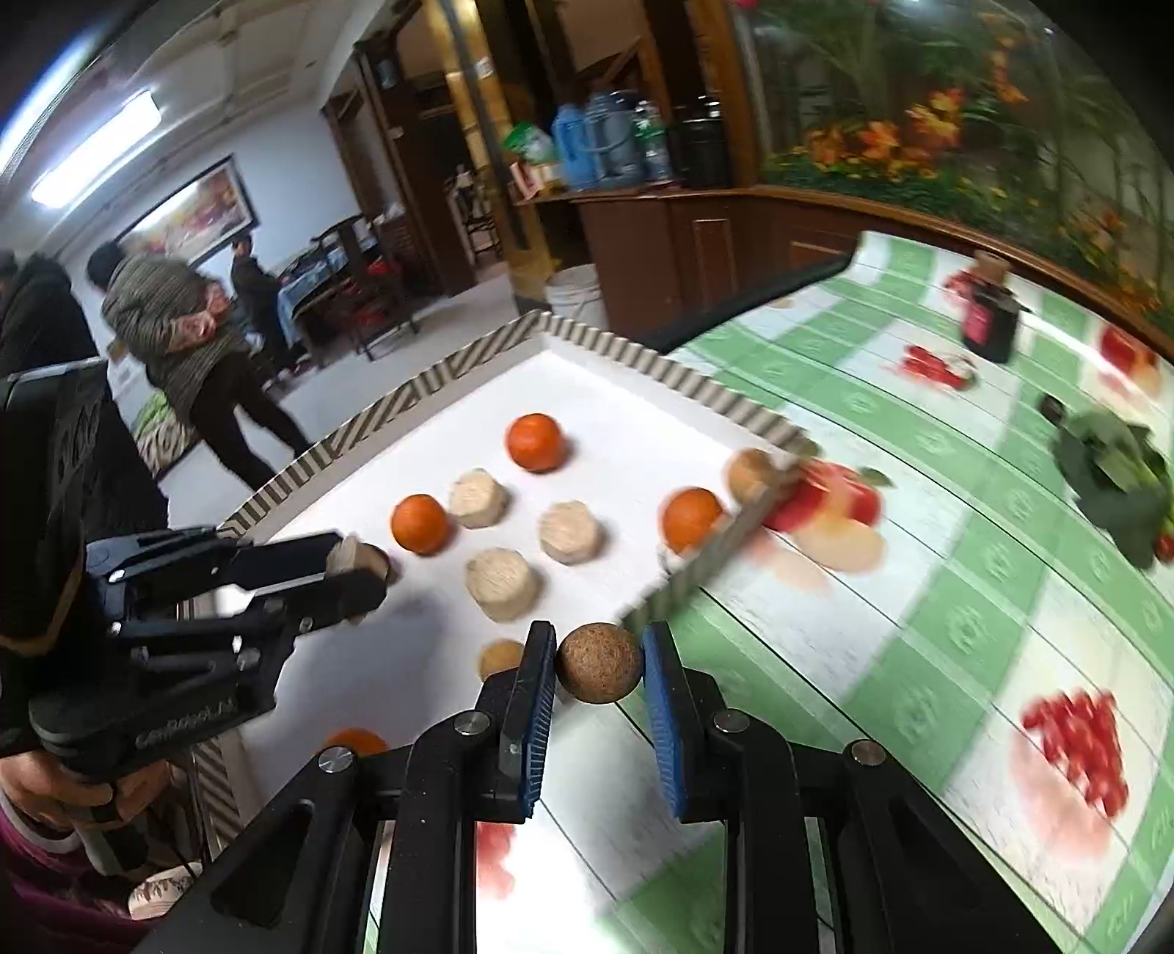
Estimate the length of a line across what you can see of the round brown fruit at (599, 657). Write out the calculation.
Actual size ≈ 2.1 cm
Edges: (599, 622), (599, 704)
Size in the image = 704 - 622 = 82 px
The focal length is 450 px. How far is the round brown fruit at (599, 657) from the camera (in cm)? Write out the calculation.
Depth = focal length · actual size / size in the image = 450 · 2.1 / 82 = 11.5 cm
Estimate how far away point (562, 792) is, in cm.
14.5
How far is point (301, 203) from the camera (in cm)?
287.5
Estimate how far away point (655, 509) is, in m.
0.221
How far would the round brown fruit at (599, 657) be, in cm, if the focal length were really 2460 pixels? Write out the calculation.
Depth = focal length · actual size / size in the image = 2460 · 2.1 / 82 = 63.0 cm
